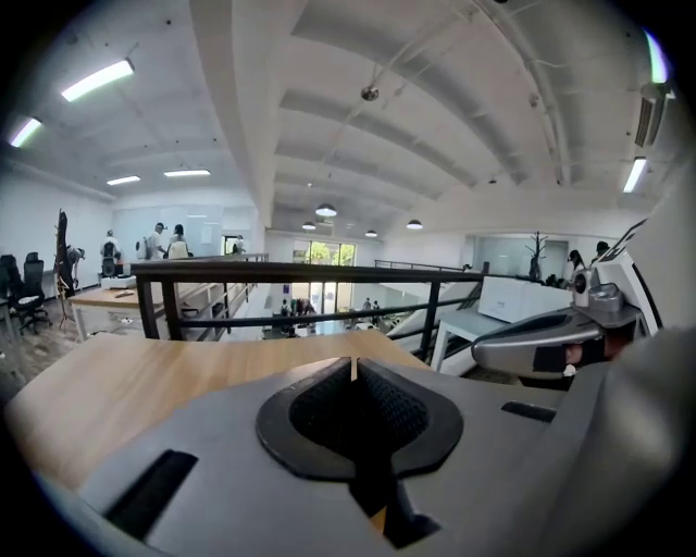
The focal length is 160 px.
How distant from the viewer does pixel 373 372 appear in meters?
0.087

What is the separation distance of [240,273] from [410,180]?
554.4 centimetres

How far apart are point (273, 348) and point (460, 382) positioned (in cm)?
53.5

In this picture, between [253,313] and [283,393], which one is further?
[253,313]

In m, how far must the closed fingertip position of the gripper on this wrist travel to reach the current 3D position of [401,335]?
0.935

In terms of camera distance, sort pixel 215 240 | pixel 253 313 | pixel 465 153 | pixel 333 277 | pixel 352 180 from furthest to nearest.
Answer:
pixel 352 180
pixel 215 240
pixel 465 153
pixel 253 313
pixel 333 277

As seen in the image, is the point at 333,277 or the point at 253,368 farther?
the point at 333,277

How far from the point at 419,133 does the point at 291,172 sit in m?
3.484

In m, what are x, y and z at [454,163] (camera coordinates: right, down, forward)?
(2.590, -2.887, 3.339)

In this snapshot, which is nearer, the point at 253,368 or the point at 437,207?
the point at 253,368

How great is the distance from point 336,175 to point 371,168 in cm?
102.6

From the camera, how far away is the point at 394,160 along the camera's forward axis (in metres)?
3.669

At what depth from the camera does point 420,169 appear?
3907mm

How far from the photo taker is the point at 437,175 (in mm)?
4062

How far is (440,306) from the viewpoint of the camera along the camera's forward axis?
1.071 m

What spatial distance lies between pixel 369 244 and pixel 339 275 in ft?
20.067

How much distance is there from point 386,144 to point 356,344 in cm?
411.7

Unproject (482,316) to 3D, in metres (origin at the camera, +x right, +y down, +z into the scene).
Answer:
(0.839, 0.256, 0.893)

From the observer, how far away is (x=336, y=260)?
6.499 metres

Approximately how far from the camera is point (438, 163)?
3.321 metres

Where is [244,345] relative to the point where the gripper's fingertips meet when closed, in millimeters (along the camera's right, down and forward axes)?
(-353, 167, 339)

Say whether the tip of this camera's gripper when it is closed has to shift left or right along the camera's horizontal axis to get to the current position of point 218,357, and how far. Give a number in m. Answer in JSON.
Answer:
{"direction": "left", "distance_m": 0.387}

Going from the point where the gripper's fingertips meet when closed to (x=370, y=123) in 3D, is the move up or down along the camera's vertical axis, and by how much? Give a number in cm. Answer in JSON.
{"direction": "up", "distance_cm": 296.3}

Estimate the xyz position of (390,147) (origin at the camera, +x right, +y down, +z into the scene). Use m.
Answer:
(0.877, -2.954, 3.158)

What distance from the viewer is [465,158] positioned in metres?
2.965

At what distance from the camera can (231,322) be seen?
53.4 centimetres

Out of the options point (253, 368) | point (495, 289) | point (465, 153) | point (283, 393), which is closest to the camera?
point (283, 393)
